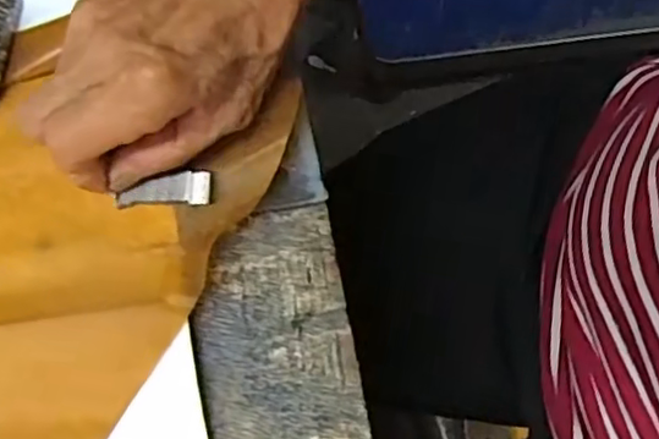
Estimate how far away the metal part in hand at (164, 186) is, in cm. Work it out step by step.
Edge pixels: (117, 196), (212, 194)
Actual span ≈ 3.8 cm
Span in the image = √((212 − 117)² + (196 − 194)²) = 95 px
Focal length ≈ 730 px
Depth = focal length × actual span / span in the image = 730 × 3.8 / 95 = 29.2 cm
